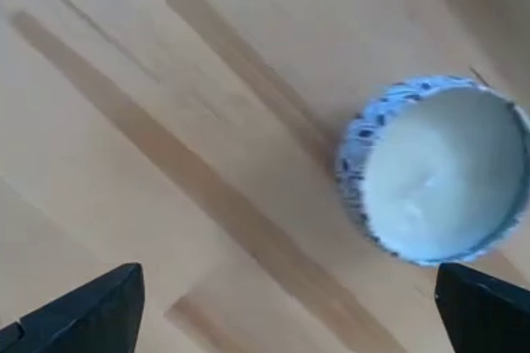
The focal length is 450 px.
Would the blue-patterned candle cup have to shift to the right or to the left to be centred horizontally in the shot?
Left
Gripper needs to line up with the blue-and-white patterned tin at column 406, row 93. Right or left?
Right
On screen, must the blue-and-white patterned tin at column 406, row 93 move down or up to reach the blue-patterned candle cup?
Down
